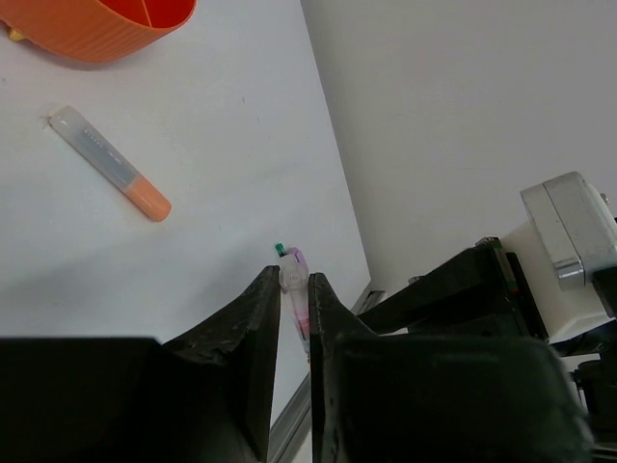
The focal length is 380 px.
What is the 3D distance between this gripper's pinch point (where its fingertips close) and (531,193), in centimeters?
11.0

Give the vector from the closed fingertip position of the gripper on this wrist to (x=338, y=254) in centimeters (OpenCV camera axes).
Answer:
(6.3, 2.0, 56.9)

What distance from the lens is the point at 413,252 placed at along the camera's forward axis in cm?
85.7

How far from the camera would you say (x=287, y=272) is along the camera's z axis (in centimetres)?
13.7

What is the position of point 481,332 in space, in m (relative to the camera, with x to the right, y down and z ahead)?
(0.087, 0.049, 0.190)

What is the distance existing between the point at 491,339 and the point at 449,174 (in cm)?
79.3

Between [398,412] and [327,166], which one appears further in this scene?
[327,166]

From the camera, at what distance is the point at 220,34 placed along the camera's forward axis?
489 mm

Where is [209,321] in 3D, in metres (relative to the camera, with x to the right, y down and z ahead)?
(-0.024, 0.021, 0.092)

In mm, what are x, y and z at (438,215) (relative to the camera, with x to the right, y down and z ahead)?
(276, -41, 805)

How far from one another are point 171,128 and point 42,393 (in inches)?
15.82

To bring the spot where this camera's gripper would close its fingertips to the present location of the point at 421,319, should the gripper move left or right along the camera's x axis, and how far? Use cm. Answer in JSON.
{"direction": "right", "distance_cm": 7.3}

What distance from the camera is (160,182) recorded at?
14.65 inches

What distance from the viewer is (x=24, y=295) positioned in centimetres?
25.6

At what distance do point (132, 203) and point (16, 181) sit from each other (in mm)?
92

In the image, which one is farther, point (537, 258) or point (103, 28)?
point (103, 28)

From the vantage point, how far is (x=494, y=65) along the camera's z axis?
0.675 metres

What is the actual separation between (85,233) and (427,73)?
0.669m

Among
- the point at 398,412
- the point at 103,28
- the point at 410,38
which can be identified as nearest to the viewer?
the point at 398,412

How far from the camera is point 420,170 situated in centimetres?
79.1

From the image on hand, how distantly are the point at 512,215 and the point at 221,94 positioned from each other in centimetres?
59.1

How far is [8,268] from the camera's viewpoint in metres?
0.250

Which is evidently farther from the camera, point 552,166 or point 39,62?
point 552,166

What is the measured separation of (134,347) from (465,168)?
800 mm

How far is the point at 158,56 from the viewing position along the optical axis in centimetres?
39.2

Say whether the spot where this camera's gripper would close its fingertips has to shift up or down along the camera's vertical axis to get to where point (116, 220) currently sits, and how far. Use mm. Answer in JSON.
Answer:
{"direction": "up", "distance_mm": 29}

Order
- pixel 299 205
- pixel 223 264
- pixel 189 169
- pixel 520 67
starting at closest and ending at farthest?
pixel 189 169 → pixel 223 264 → pixel 299 205 → pixel 520 67
